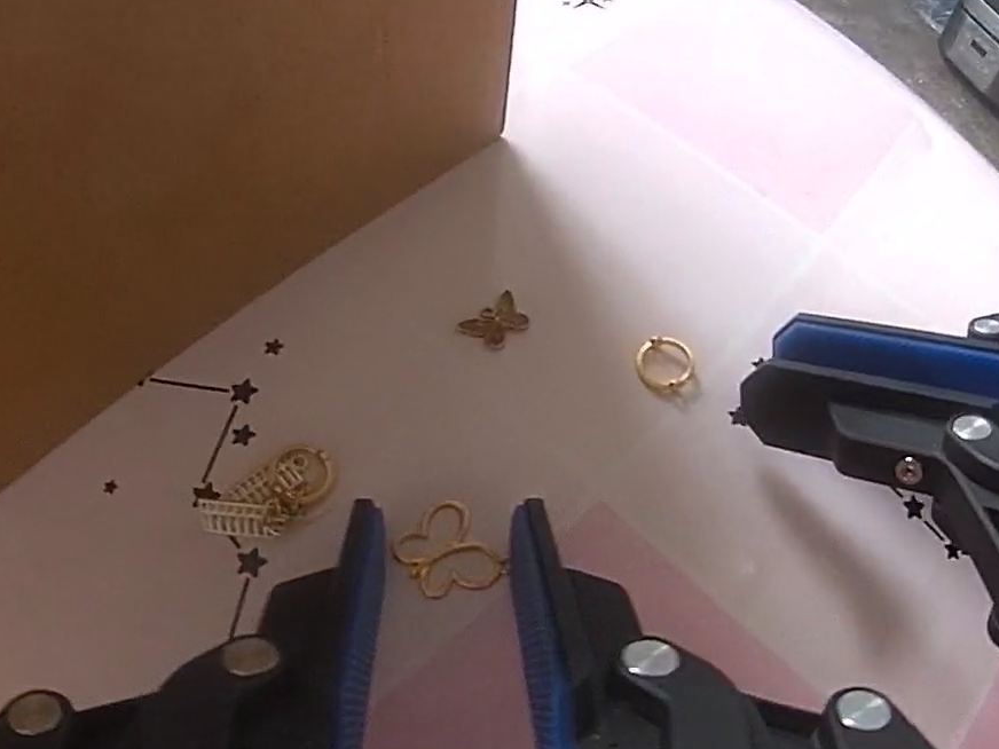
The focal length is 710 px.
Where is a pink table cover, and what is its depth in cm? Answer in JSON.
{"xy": [724, 183], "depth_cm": 18.9}
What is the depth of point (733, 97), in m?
0.212
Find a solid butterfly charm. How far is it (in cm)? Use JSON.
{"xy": [495, 321], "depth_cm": 16.2}
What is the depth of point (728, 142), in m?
0.199
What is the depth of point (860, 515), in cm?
13.6
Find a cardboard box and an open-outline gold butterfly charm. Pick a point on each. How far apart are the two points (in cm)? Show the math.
Cardboard box: pixel (37, 160), depth ≈ 9.4 cm
Open-outline gold butterfly charm: pixel (446, 552), depth ≈ 13.3 cm
Offset in the image plane ≈ 9.4 cm
Depth offset = 13.3 - 9.4 = 3.9 cm
Total distance = √(offset in the image plane² + depth offset²) = √(9.4² + 3.9²) = 10.2 cm
